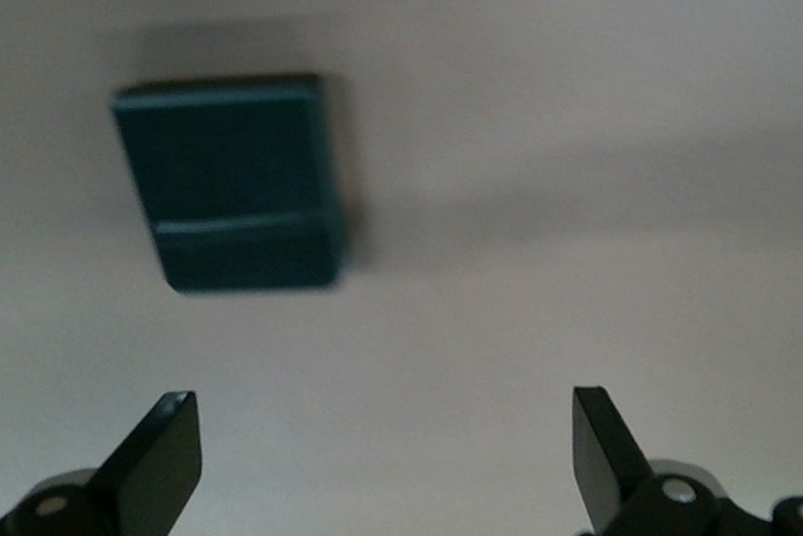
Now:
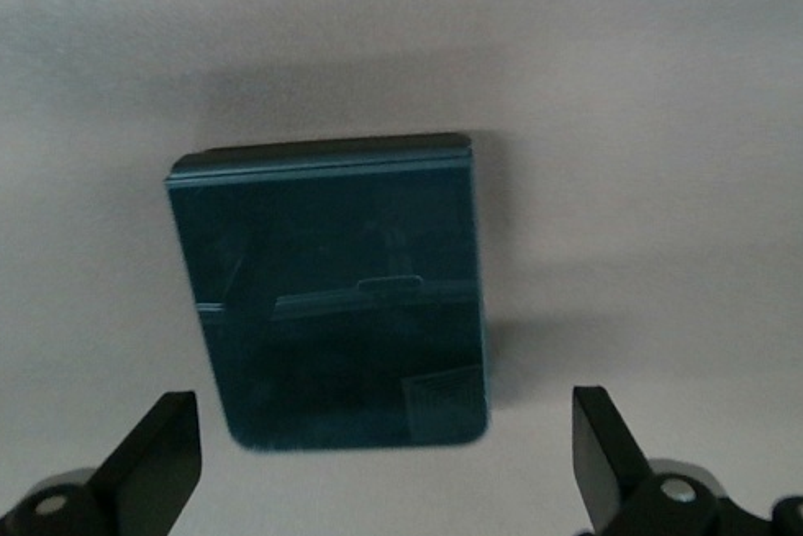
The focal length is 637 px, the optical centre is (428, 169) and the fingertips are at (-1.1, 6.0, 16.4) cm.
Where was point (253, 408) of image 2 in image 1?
[186, 272]
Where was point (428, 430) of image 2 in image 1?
[297, 277]
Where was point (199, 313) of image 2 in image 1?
[143, 206]
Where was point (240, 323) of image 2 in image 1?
[179, 215]
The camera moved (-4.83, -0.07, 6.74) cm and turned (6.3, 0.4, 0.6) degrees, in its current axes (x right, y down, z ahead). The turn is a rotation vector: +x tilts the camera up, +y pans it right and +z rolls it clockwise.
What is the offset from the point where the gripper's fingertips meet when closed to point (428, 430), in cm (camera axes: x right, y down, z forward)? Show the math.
Same point in image 1: (297, 277)
Lens distortion: small
Without the rotation = (297, 277) rotated by (-6.3, -0.4, -0.6) degrees = (291, 352)
Disparity in x = 291 - 428 = -137 px
Pixels from centre = 291 - 428 = -137 px
Depth = (focal length × move right - pixels from centre × move ahead) / disparity = (637 × (-4.83) - (-137) × 6.74) / (-137) = (-3076.71 - (-923.38)) / (-137) = -2153.33 / (-137) = 15.7 cm
Right of the camera = (x - centre x) × depth / focal length = (428 - 428) × 15.7 / 637 = 0.0 cm
Down from the camera = (y - centre y) × depth / focal length = (430 - 169) × 15.7 / 637 = 6.4 cm
From the fingertips = (right, down, depth) - fingertips = (0.0, 6.4, 15.7) - (-1.1, 6.0, 16.4) = (1.1, 0.4, -0.7) cm
Between the fingers? yes
